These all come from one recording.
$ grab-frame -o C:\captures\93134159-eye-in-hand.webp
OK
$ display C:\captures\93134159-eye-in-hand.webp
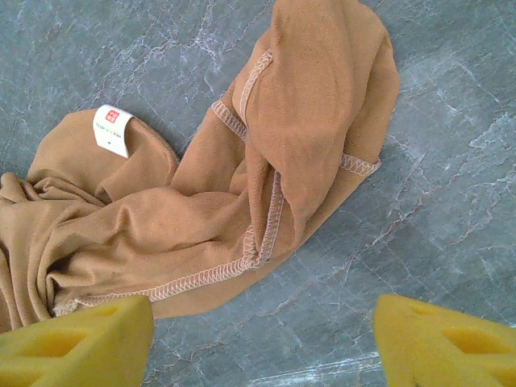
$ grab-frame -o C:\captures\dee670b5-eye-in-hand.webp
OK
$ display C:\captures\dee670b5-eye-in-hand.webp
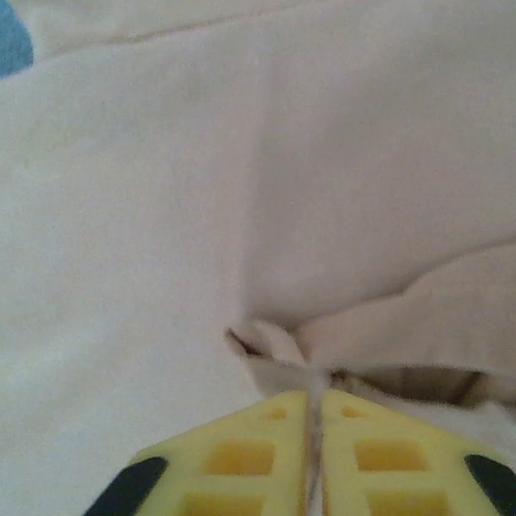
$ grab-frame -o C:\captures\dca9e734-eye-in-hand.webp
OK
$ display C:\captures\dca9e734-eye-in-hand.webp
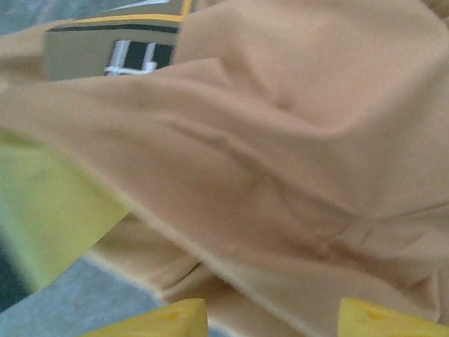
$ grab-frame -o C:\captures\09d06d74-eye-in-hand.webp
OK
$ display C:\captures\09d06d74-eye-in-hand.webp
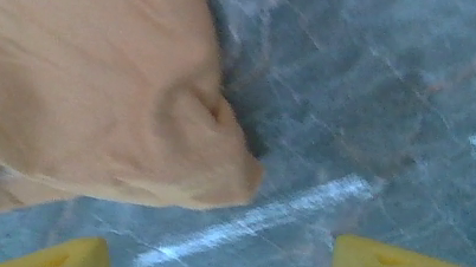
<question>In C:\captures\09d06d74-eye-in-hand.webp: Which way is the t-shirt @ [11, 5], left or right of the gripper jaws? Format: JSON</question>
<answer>{"result": "left"}</answer>
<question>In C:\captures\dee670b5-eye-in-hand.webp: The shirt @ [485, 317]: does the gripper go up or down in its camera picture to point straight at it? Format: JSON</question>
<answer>{"result": "up"}</answer>
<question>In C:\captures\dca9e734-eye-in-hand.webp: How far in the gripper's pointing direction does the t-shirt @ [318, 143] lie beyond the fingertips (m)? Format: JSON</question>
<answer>{"result_m": 0.036}</answer>
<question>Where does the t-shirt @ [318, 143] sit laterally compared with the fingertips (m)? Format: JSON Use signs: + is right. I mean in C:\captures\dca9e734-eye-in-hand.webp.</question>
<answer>{"right_m": 0.015}</answer>
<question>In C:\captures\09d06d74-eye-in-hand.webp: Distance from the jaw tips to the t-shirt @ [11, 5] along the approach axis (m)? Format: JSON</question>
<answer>{"result_m": 0.073}</answer>
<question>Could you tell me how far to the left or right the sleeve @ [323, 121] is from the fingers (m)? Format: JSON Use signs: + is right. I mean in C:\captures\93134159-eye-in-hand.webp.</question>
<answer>{"right_m": 0.027}</answer>
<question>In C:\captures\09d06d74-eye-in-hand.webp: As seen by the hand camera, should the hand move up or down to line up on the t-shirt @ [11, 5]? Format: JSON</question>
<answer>{"result": "up"}</answer>
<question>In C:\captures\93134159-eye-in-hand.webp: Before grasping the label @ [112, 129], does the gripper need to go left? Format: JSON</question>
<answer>{"result": true}</answer>
